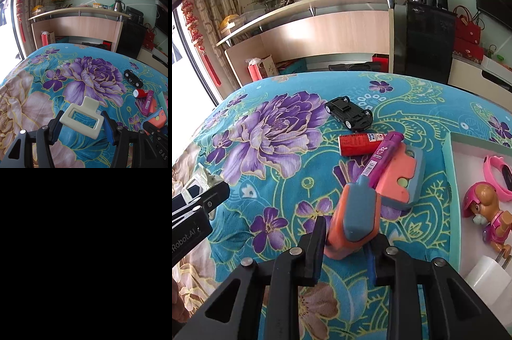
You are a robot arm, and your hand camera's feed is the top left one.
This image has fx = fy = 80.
the flowered bedspread at x=28, y=90 depth estimate = 17.3 centimeters
the spot at x=73, y=122 z distance from camera = 8.5 centimeters
viewer distance to the spot at x=134, y=78 = 20.9 centimeters
estimated depth of the spot at x=33, y=96 = 16.5 centimeters
range offset the spot at x=138, y=98 behind the spot at x=42, y=108 = 3.9 centimeters
camera proximity the spot at x=58, y=78 vs the spot at x=42, y=96 = the spot at x=42, y=96
est. distance the spot at x=73, y=122 to the spot at x=134, y=78 = 21.7 centimeters
